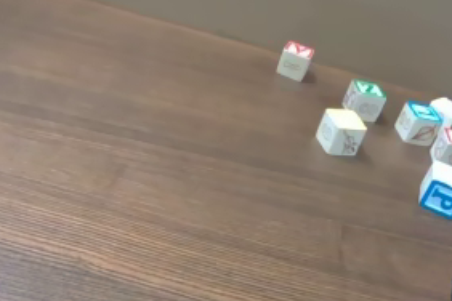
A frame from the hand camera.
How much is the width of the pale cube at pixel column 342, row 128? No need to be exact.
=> 0.04 meters.
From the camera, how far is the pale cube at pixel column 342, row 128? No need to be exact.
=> 0.45 meters.
